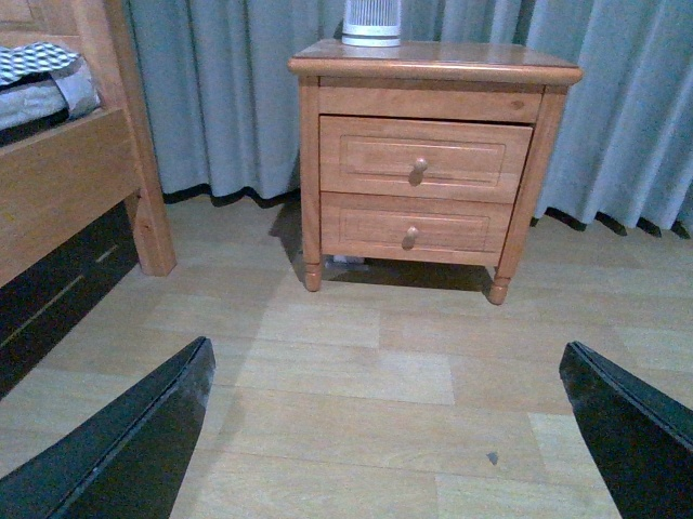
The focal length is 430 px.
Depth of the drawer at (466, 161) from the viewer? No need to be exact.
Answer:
Roughly 30 in from the viewpoint.
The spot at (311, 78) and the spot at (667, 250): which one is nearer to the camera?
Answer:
Looks like the spot at (311, 78).
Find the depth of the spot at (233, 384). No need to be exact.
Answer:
29 in from the camera.
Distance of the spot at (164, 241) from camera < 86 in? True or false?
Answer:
True
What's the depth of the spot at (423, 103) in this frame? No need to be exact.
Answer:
Looks like 28 in.
